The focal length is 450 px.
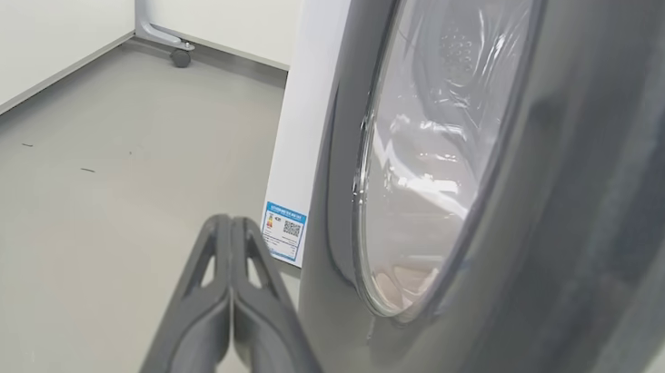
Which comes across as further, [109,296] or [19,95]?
[19,95]

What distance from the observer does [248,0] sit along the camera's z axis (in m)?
1.052

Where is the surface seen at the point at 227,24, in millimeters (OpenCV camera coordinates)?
(-268, -422, 1103)

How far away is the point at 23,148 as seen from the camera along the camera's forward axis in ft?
2.465

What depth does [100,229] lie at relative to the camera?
67.4 centimetres

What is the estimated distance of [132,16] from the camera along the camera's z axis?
3.644ft

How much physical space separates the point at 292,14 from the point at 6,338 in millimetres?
880

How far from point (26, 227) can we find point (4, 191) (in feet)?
0.324

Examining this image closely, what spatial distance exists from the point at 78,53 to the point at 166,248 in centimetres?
61.0

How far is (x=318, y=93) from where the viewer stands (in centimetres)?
52.1

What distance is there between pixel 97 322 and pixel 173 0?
0.869m

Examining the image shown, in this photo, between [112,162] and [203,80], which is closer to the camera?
[112,162]

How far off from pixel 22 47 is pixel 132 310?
2.000 feet

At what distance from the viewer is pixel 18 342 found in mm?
506

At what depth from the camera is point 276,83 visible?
1.208 metres

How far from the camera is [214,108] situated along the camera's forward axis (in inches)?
40.89

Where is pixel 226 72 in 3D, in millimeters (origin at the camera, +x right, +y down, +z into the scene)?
(-289, -317, 1184)

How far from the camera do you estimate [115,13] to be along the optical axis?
103.3cm

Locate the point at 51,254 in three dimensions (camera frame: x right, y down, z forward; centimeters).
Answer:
(-42.4, 10.8, 61.2)

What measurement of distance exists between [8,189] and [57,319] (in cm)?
28.8

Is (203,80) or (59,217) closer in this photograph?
(59,217)
